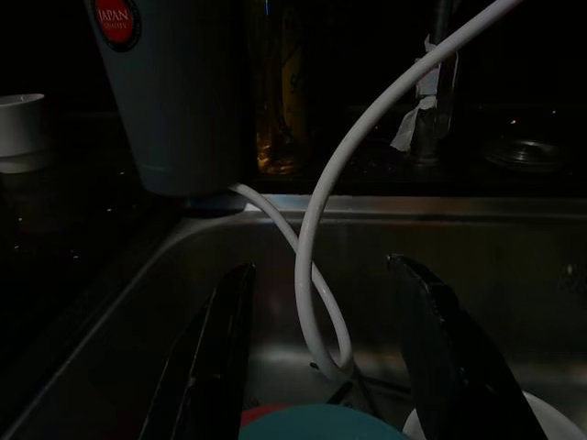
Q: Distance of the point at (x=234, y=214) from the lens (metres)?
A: 0.38 metres
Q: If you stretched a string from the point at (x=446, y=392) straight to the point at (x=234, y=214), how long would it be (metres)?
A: 0.32 metres
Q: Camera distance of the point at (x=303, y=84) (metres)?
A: 0.37 metres
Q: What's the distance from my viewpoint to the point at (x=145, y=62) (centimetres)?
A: 30 centimetres
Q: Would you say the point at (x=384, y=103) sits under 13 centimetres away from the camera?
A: no
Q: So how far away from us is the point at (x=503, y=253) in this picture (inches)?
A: 14 inches
